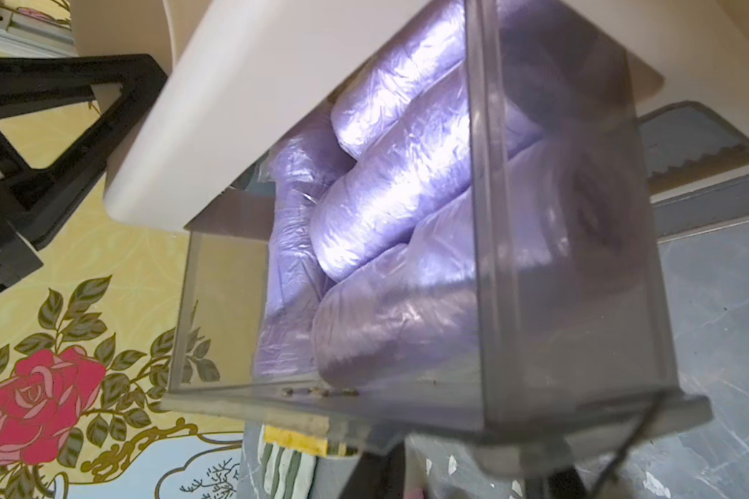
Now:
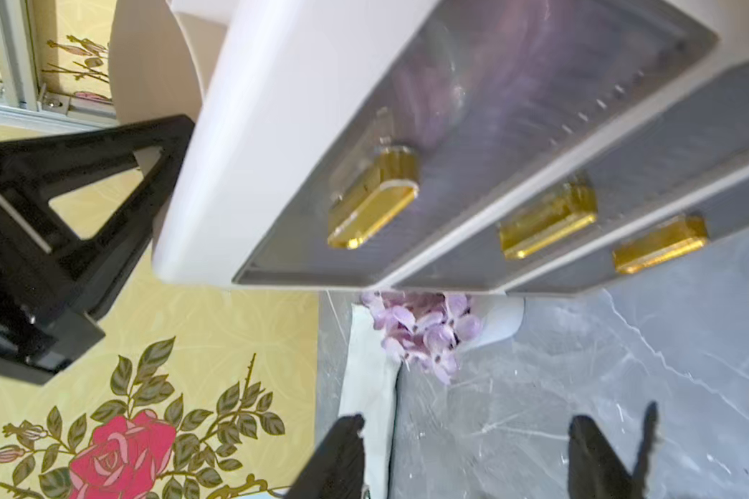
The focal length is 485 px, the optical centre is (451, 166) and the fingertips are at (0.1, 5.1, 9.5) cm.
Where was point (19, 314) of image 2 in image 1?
out of view
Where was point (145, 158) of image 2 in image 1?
[103, 93]
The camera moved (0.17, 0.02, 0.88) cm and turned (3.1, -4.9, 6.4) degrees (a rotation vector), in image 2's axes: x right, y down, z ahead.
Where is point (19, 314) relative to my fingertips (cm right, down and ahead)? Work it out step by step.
Same point in image 1: out of view, so can't triangulate
Depth ≈ 15.6 cm
Right of the camera ≈ -14.0 cm
Down from the camera ≈ 4.5 cm
From the fingertips = (right, down, depth) - fingertips = (-14.0, 4.5, 15.6) - (0.1, 5.1, 9.5) = (-14.1, -0.6, 6.1) cm
Between the fingers? no
